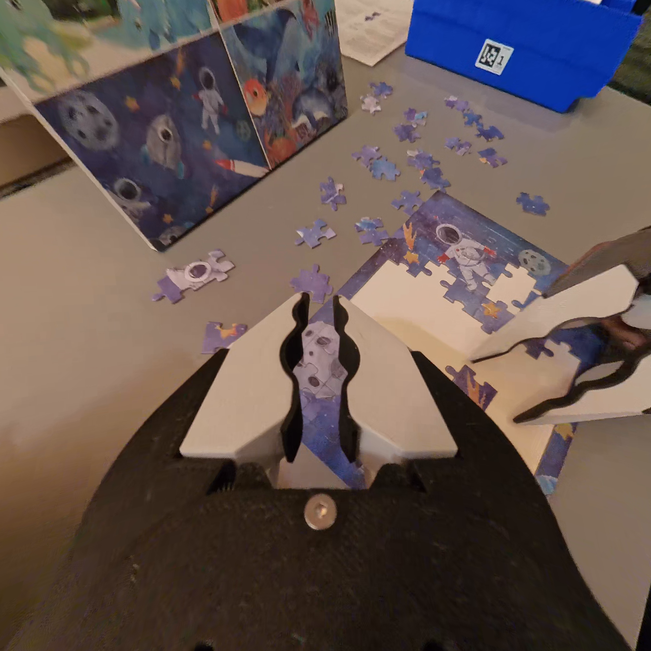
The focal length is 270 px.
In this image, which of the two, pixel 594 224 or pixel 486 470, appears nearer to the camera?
pixel 486 470

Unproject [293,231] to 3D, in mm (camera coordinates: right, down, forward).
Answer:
(-32, -94, 273)

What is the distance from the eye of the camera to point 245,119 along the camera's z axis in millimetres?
262

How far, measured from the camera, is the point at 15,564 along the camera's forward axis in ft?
0.50

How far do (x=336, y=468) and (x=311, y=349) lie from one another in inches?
3.46

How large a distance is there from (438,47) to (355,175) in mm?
305

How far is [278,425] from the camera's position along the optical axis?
7.0 centimetres

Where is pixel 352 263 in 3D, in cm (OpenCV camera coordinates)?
(2.6, -5.9, 26.2)

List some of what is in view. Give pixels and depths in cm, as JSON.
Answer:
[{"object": "counter", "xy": [88, 352], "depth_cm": 20.6}]

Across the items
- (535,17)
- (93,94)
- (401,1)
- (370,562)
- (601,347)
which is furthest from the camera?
(401,1)

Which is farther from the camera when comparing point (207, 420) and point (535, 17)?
point (535, 17)

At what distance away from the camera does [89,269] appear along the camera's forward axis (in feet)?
0.77

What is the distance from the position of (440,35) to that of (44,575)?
0.71 m

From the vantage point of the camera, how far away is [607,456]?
0.679 ft

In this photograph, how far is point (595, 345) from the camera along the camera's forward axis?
246mm

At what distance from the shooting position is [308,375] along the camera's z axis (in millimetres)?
213

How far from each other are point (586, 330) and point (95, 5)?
0.44 metres

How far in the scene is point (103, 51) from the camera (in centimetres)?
17.6
